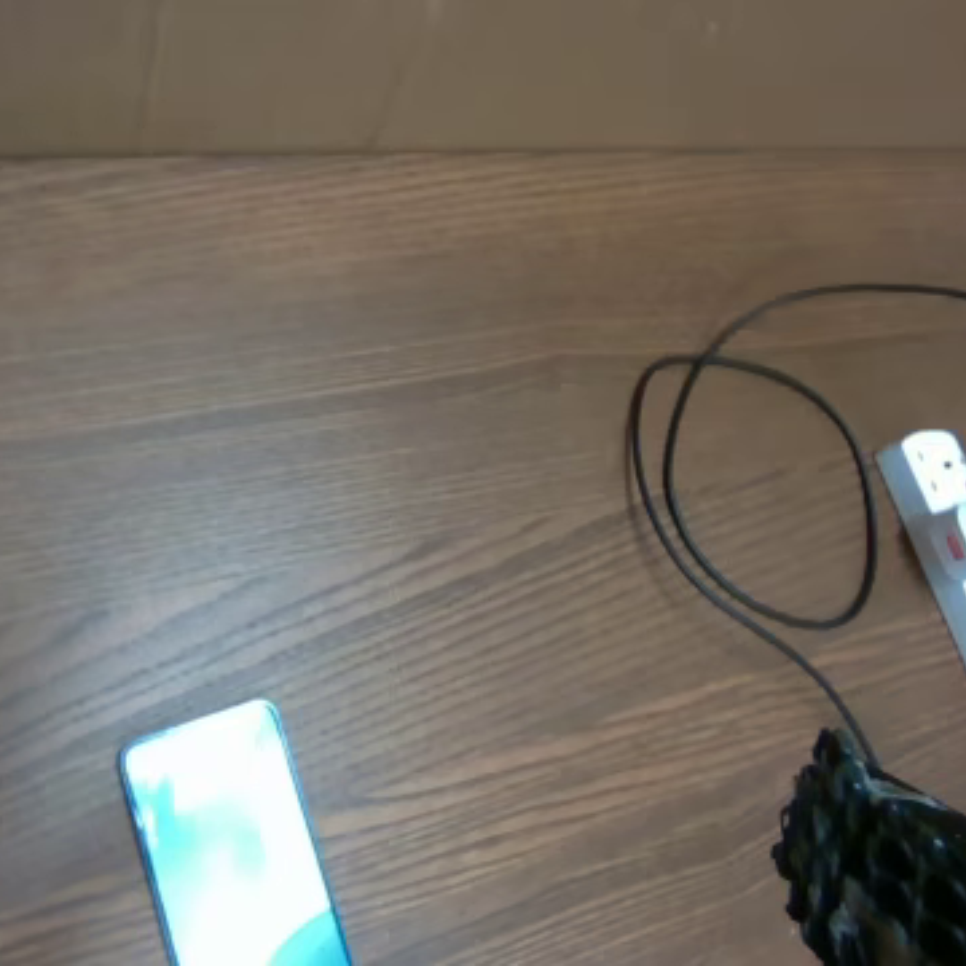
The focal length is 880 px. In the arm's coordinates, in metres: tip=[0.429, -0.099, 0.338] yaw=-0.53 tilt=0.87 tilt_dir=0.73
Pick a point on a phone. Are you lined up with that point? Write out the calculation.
Phone: at (207, 774)
Where the gripper would land, going straight down: (130, 802)
Offset right in the picture ~ 0.034 m
Offset up in the picture ~ 0.013 m
Picture right, in the arm's axes = (cos(yaw), sin(yaw)) = (cos(-0.53), sin(-0.53)) = (0.863, -0.506)
Picture up, in the arm's axes = (-sin(yaw), cos(yaw)) = (0.506, 0.863)
Move = offset right * picture right + offset up * picture up = 0.034 * (0.863, -0.506) + 0.013 * (0.506, 0.863) = (0.036, -0.006) m
Target = tip + move = (0.429, -0.099) + (0.036, -0.006) = (0.465, -0.105) m
Distance to move = sqrt(0.036**2 + (-0.006)**2) = 0.036 m
Lined up (within 0.02 m)? 0.036 >= 0.02, so no
